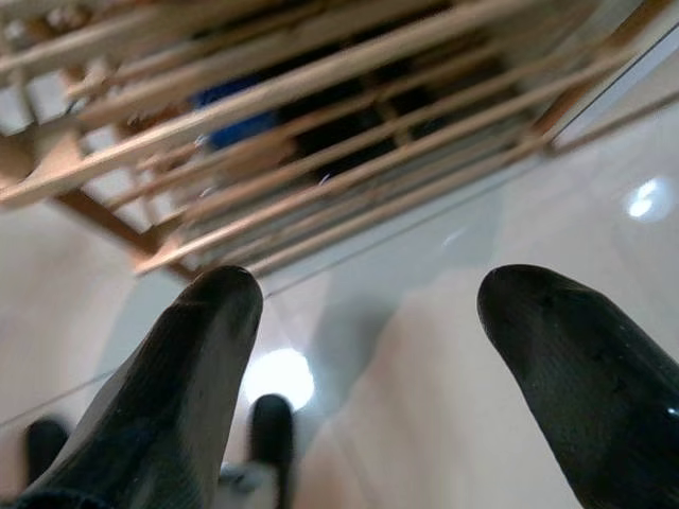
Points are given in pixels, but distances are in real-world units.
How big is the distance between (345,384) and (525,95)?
450 millimetres

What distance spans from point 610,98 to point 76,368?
798 millimetres

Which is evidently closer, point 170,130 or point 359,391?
point 170,130

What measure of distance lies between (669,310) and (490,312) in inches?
28.39

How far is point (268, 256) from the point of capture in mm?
657

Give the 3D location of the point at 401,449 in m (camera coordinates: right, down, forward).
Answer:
(0.090, 0.284, 0.609)

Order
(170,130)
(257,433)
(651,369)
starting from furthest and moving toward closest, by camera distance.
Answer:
(257,433), (170,130), (651,369)

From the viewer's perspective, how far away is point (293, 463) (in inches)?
23.79

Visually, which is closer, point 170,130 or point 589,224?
point 170,130

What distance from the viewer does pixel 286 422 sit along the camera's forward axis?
2.009ft

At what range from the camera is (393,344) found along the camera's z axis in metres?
0.650

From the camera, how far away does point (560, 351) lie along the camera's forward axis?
0.073 meters

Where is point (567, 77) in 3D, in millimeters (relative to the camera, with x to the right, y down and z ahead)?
(240, -182, 444)

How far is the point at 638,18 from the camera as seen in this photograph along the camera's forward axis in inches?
16.07

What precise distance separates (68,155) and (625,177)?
79.2 cm

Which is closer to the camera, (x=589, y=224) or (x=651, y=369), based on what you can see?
(x=651, y=369)

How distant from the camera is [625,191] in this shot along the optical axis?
2.304 ft

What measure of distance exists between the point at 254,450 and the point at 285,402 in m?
0.077

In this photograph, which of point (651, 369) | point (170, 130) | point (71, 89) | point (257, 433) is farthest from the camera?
point (257, 433)

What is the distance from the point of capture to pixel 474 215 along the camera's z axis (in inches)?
27.49

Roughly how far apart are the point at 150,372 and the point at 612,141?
85.8 cm

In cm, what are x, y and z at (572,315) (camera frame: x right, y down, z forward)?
(3.9, 1.1, 7.0)

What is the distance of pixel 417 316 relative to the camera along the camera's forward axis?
2.167 ft
